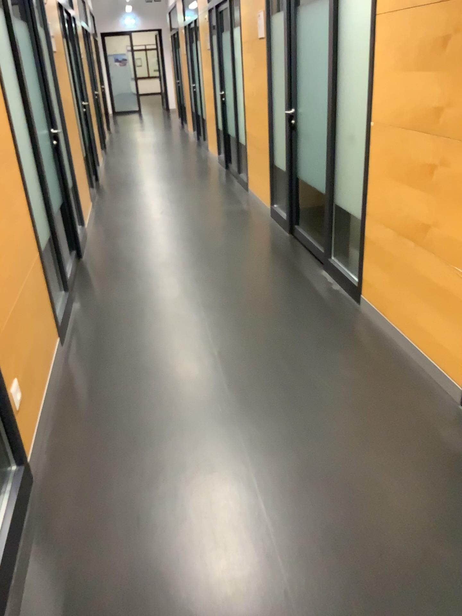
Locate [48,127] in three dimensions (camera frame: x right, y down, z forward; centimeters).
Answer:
(-128, -122, 364)

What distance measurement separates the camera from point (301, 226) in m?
4.64

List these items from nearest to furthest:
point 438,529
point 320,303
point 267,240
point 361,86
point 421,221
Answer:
point 438,529, point 421,221, point 361,86, point 320,303, point 267,240

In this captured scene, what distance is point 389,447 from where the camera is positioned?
202cm

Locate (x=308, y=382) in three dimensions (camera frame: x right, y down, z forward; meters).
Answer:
(0.37, 0.39, 2.47)

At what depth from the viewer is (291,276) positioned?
3.67 m

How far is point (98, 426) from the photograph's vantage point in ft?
7.43

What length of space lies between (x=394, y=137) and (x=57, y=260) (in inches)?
83.5

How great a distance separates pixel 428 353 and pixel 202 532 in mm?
1375

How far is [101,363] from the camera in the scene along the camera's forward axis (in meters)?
2.76

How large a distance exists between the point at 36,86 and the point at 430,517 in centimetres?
339

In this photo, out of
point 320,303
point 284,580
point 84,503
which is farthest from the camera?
point 320,303

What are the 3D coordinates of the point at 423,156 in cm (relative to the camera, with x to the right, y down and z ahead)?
(84, -63, 225)

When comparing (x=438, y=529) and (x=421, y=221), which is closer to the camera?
(x=438, y=529)

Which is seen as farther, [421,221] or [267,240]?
[267,240]

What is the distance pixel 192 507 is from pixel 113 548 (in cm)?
29

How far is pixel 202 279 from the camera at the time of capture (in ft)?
12.2

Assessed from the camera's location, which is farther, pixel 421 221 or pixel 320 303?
pixel 320 303

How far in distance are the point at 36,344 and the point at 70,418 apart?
0.41 m

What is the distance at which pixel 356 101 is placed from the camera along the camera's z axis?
2908 mm

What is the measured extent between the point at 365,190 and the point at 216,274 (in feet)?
4.34

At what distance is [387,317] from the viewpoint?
9.29ft

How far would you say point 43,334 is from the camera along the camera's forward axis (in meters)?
2.20
